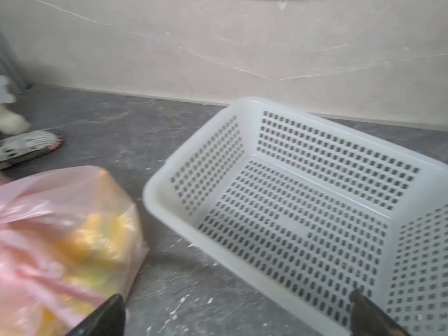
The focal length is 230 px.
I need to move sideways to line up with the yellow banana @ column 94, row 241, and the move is 169 mm to the left.
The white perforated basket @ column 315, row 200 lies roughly 322 mm from the fingertips.
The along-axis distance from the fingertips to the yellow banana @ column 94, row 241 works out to 136 mm.
